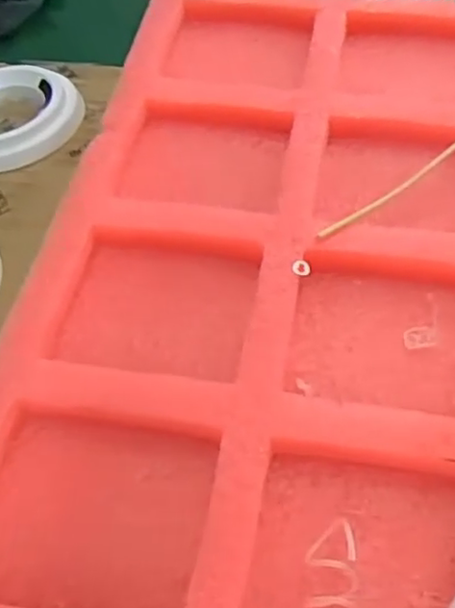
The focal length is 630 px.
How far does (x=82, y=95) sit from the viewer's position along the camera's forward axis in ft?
1.056

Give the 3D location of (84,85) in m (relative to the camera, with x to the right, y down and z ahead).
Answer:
(-0.074, -0.114, 0.329)

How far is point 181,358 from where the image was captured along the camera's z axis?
0.689ft

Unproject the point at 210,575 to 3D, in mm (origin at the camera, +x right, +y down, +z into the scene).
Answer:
(-4, 69, 160)

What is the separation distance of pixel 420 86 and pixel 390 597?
0.204 metres

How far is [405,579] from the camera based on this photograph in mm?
164

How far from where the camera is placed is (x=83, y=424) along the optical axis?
198 mm

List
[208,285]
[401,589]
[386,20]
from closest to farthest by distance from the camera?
[401,589]
[208,285]
[386,20]

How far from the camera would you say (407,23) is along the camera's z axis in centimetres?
28.2

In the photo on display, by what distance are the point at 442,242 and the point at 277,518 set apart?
108 mm

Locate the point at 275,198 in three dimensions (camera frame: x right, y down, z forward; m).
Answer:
(0.018, -0.039, 0.233)

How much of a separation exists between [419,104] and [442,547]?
0.569 ft

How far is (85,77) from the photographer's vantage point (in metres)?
0.332

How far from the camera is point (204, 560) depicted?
163 millimetres

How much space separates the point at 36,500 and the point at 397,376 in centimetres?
11.5

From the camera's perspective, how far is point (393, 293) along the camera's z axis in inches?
8.53

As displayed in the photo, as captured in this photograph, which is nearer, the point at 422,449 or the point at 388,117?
the point at 422,449

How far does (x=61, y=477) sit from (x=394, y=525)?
0.097 meters

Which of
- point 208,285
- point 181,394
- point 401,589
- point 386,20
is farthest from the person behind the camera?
point 386,20

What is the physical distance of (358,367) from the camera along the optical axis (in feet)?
0.662

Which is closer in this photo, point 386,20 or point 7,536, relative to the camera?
point 7,536

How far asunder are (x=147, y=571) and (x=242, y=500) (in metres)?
0.032
